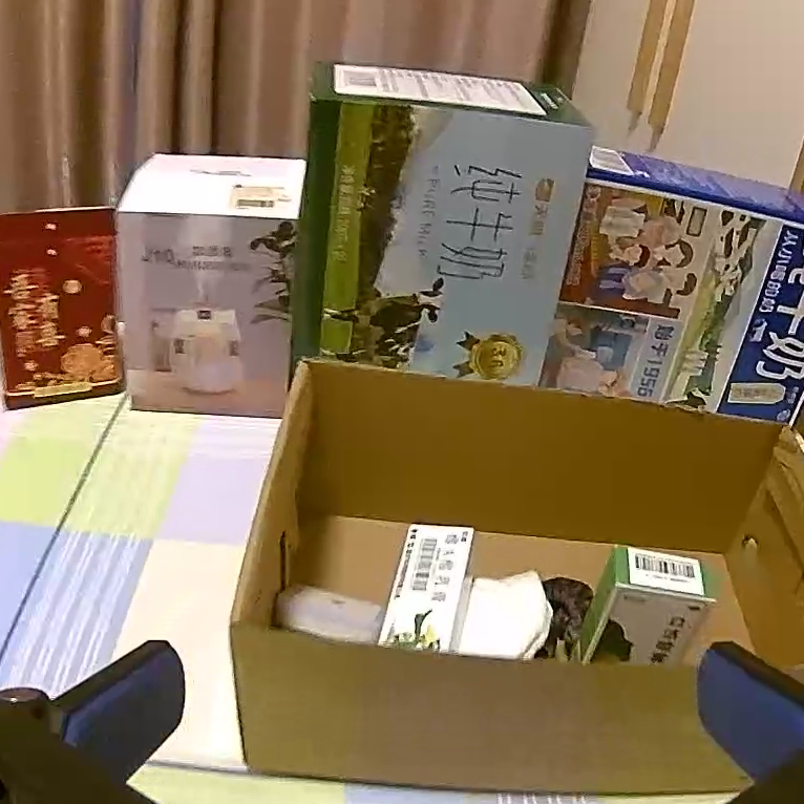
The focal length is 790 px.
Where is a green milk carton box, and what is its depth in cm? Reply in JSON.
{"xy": [442, 183], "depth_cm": 52.3}
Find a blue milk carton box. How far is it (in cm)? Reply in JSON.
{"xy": [704, 287], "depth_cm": 63.2}
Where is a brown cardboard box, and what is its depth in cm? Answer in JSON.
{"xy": [553, 477], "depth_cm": 53.1}
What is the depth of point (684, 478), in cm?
52.9
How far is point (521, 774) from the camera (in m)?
0.389
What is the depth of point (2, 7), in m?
1.102
